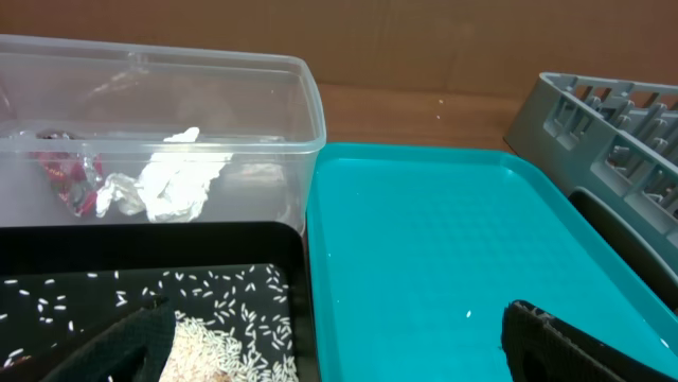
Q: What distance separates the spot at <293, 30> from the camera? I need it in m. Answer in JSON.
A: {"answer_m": 0.543}
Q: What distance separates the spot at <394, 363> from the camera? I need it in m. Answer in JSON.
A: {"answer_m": 0.240}
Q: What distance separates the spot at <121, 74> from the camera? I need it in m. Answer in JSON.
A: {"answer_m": 0.354}
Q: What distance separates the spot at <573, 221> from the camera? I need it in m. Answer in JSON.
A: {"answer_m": 0.379}
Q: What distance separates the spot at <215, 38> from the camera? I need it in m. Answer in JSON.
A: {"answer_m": 0.538}
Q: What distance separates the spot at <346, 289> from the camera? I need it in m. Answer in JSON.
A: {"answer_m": 0.281}
